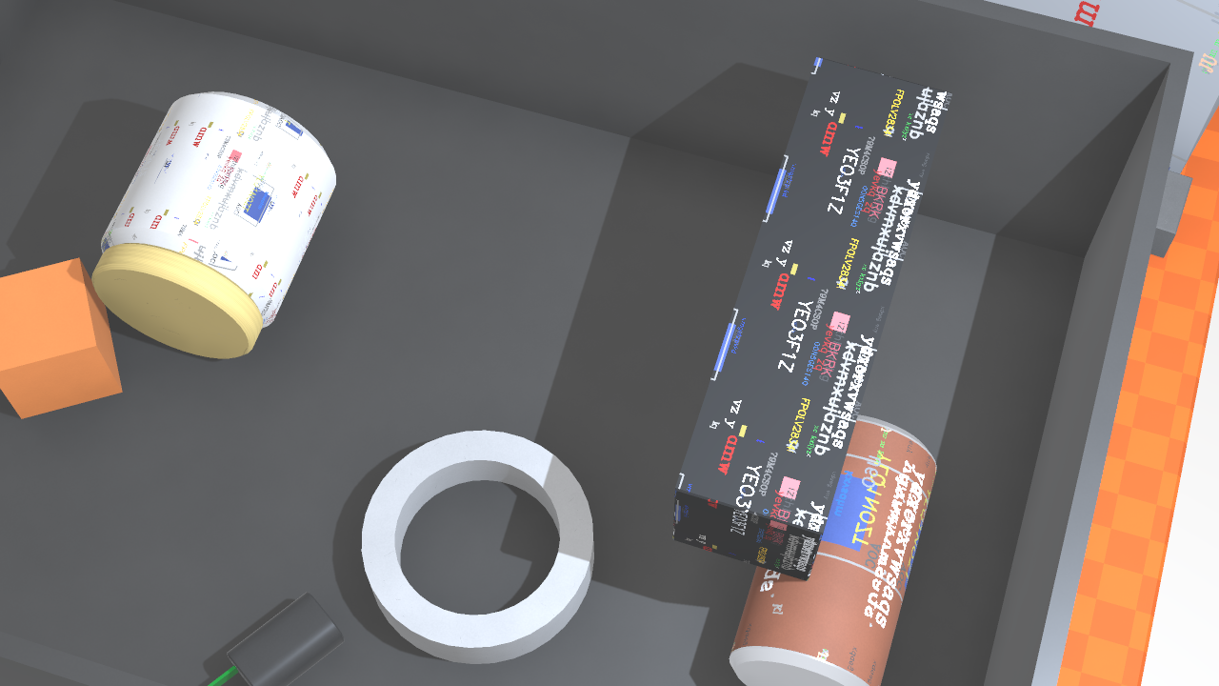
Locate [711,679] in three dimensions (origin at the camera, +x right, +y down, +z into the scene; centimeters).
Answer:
(4.7, 15.3, 83.5)

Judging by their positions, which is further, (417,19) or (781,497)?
(417,19)

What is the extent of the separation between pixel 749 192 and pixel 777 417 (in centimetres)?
24.1

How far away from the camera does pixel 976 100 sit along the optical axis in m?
0.851

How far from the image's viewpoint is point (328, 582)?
0.858 meters

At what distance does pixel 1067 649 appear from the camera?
0.843m

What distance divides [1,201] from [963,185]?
0.494 m

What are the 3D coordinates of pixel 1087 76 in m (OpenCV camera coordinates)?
(0.211, -0.118, 0.811)

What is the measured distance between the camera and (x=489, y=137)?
97.1 cm

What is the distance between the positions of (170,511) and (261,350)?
93 millimetres

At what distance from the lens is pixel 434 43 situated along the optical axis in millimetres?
951

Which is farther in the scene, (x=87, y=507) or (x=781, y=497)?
(x=87, y=507)

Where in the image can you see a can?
(846, 574)

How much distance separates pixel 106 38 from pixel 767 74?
37.2cm

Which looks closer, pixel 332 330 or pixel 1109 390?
pixel 1109 390

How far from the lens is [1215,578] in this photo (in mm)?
1563

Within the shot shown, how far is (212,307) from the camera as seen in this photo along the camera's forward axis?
2.784ft

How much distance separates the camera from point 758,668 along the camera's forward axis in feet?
2.596
